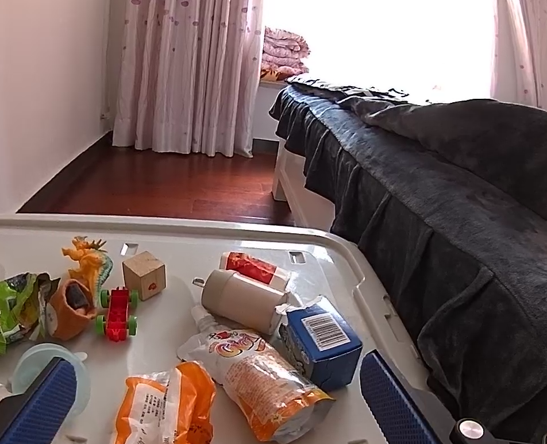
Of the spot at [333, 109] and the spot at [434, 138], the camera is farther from the spot at [333, 109].
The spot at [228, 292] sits 13.4 inches from the camera.
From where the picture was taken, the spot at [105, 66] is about 67.3 inches away.
